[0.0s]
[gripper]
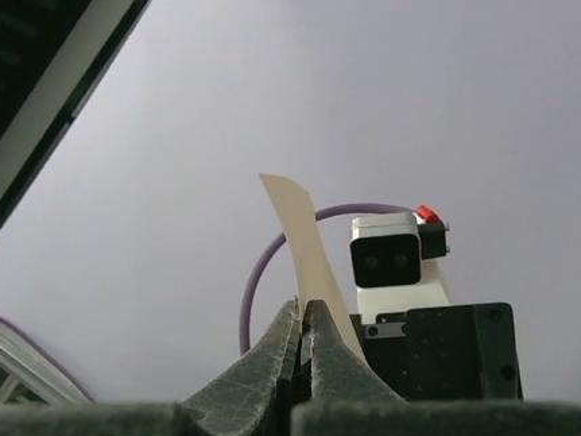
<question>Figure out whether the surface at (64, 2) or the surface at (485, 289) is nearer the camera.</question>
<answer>The surface at (485, 289)</answer>
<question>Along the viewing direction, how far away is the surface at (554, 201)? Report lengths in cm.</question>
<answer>77.5 cm</answer>
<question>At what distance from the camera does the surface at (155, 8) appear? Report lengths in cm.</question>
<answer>83.4 cm</answer>
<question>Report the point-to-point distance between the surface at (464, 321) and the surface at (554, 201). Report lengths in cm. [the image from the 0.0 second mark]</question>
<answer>57.2 cm</answer>
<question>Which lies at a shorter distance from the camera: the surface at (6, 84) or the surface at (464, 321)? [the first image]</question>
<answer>The surface at (464, 321)</answer>
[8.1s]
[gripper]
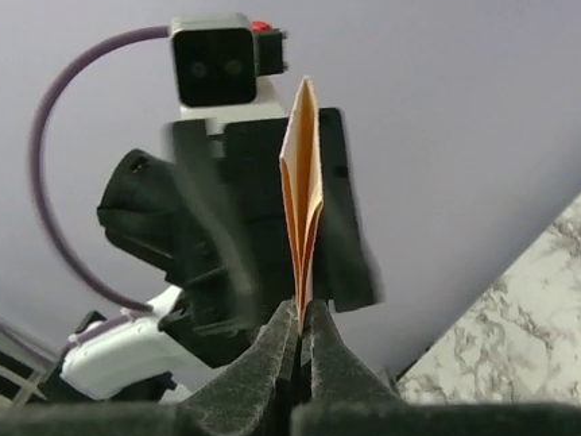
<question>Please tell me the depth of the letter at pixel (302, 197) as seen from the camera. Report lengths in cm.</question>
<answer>14.1 cm</answer>
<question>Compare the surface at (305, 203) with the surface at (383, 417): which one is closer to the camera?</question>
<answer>The surface at (383, 417)</answer>
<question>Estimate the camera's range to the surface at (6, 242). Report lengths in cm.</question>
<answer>80.2 cm</answer>
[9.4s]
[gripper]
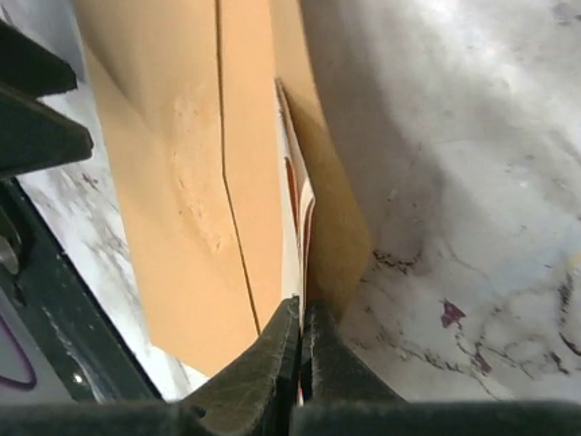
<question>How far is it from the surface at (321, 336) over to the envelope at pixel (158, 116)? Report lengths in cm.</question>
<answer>13.8 cm</answer>
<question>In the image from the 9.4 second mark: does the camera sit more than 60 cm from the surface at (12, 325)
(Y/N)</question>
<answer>N</answer>
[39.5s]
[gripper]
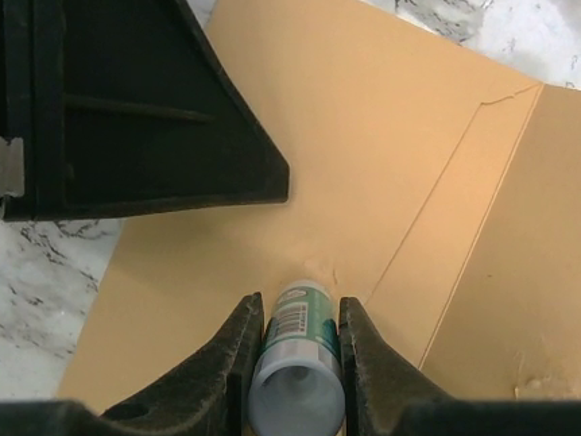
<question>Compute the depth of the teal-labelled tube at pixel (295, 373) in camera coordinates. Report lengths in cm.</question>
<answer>10.8 cm</answer>
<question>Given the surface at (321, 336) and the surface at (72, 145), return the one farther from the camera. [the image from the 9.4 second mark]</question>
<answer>The surface at (72, 145)</answer>
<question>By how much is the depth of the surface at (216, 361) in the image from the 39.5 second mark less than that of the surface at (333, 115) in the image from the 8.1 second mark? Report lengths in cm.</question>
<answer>16.9 cm</answer>
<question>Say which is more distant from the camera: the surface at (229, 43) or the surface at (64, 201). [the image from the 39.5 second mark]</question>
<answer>The surface at (229, 43)</answer>
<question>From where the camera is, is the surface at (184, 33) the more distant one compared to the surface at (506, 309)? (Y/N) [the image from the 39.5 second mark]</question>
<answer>N</answer>
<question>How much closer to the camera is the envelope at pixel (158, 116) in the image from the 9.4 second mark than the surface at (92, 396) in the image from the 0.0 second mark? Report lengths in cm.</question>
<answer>69.7 cm</answer>
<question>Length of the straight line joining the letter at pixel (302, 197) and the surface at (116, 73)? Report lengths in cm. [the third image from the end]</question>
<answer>66.0 cm</answer>
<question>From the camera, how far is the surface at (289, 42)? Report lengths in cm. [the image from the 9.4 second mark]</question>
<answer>15.4 cm</answer>
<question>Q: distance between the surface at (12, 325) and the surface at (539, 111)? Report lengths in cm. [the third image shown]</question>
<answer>46.3 cm</answer>
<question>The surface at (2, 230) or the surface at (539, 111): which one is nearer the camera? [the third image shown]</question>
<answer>The surface at (539, 111)</answer>
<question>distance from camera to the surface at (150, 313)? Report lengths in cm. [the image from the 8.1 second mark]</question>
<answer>44.5 cm</answer>
